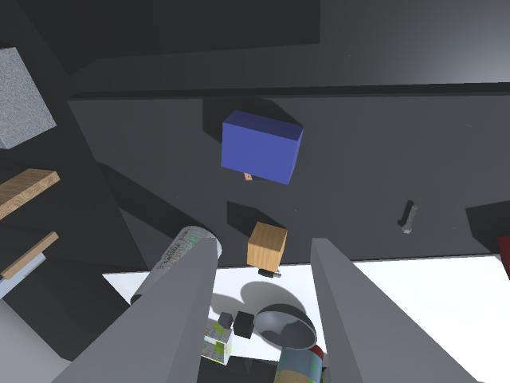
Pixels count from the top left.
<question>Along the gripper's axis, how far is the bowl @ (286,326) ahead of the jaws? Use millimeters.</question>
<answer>243 millimetres ahead.</answer>
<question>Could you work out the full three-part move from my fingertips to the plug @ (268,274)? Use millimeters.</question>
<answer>Roughly 10 millimetres right, 204 millimetres down and 224 millimetres forward.</answer>
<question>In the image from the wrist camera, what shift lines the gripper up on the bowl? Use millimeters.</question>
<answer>Adjust 40 millimetres right and 327 millimetres down.</answer>
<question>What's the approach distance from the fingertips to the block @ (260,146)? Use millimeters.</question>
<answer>Still 165 millimetres.</answer>
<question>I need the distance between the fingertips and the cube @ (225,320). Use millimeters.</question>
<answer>Close to 443 millimetres.</answer>
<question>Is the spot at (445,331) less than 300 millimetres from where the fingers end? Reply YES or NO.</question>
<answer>NO</answer>
